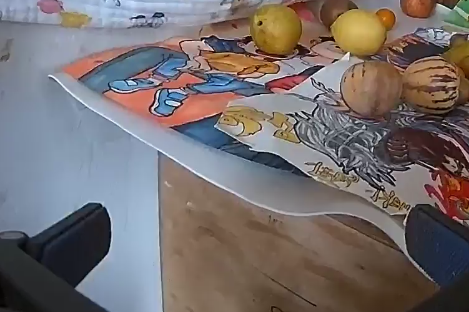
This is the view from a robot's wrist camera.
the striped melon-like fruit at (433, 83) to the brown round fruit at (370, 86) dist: 60 millimeters
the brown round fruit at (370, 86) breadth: 47 millimeters
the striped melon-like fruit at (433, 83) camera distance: 355 millimeters
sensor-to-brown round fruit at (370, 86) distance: 336 millimeters
